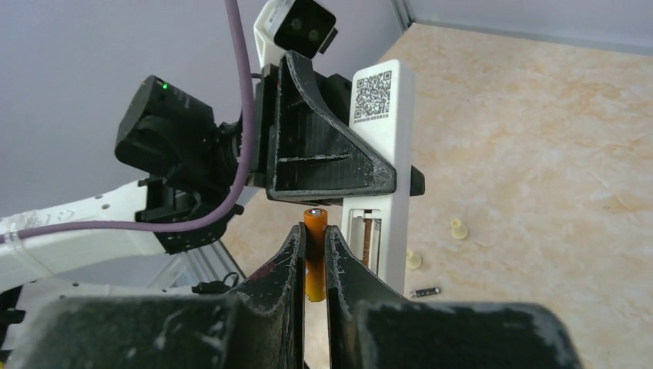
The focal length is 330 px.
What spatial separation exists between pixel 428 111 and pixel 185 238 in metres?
0.52

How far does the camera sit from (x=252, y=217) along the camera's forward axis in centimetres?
73.0

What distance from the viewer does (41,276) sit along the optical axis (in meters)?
0.30

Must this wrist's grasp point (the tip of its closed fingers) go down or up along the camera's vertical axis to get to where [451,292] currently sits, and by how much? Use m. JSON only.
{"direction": "down", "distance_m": 0.128}

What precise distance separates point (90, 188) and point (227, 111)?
291mm

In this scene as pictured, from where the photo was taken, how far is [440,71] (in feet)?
2.29

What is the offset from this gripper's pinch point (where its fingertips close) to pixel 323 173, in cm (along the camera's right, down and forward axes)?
(0.2, -2.9, 5.5)

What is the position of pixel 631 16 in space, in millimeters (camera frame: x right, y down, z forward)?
(475, -266, 516)

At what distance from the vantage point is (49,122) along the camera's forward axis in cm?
52.7

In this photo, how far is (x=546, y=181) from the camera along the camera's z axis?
483 mm

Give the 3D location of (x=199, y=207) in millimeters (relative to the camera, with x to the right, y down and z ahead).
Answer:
(-113, 19, 296)

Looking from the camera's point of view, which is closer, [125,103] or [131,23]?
[131,23]

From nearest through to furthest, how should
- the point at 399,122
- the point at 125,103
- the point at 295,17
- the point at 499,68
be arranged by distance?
the point at 399,122, the point at 295,17, the point at 125,103, the point at 499,68

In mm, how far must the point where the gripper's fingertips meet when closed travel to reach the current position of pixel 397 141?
71

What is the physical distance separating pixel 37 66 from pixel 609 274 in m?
0.82

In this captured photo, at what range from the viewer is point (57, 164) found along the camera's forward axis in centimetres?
55.7

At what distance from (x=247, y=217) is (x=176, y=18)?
406 mm

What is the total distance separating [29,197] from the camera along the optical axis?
21.81 inches

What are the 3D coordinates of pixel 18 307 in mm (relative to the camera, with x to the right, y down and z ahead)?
(-314, 123, 335)

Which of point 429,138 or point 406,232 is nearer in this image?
point 406,232

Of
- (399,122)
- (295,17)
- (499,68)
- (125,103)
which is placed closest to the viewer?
(399,122)

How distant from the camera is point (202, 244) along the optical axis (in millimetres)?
324

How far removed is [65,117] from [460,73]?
2.358 feet

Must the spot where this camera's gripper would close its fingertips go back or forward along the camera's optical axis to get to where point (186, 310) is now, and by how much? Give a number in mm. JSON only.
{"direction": "back", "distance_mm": 116}

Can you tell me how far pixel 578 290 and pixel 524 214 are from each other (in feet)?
0.38

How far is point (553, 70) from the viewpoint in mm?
573

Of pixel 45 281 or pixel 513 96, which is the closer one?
pixel 45 281
